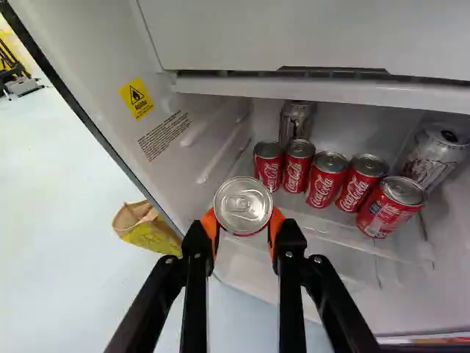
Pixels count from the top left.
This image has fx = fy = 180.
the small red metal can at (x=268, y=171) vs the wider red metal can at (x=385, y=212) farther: the small red metal can
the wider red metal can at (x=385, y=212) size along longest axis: 111 mm
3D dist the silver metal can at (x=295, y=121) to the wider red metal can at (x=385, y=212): 211 mm
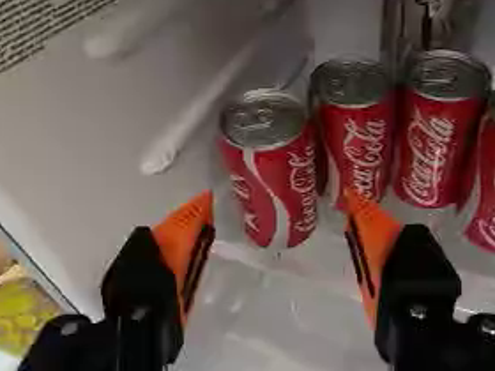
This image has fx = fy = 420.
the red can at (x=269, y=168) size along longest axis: 109 mm
